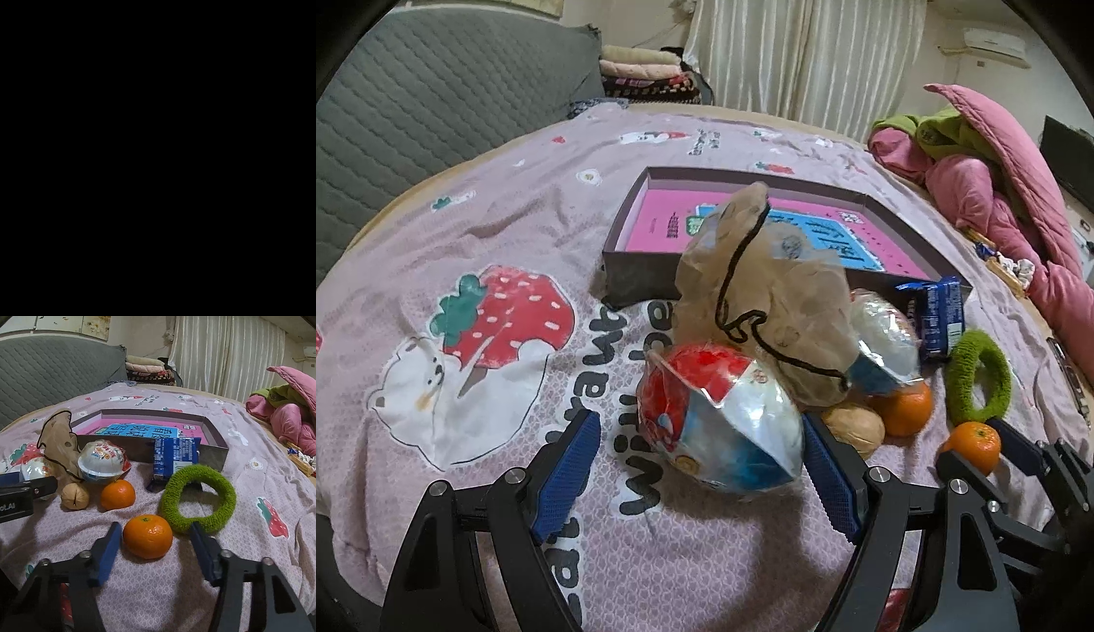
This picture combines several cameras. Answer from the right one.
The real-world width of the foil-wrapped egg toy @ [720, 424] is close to 2 in.
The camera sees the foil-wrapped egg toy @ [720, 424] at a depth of 3 in.
